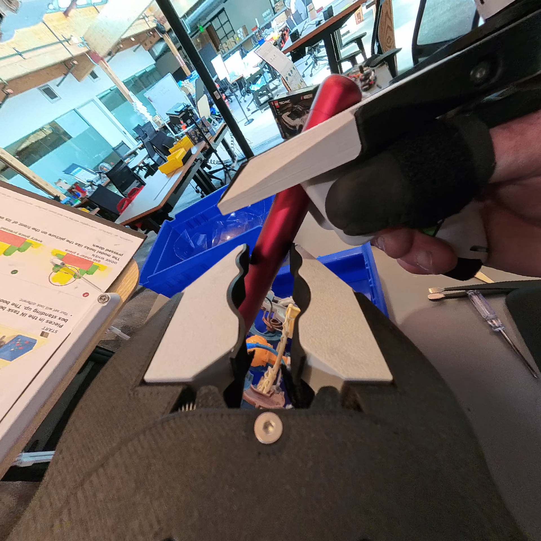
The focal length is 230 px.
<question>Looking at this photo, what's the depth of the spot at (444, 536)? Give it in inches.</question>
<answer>About 1.4 in</answer>
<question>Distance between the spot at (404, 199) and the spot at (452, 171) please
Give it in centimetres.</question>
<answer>About 1.7 cm</answer>
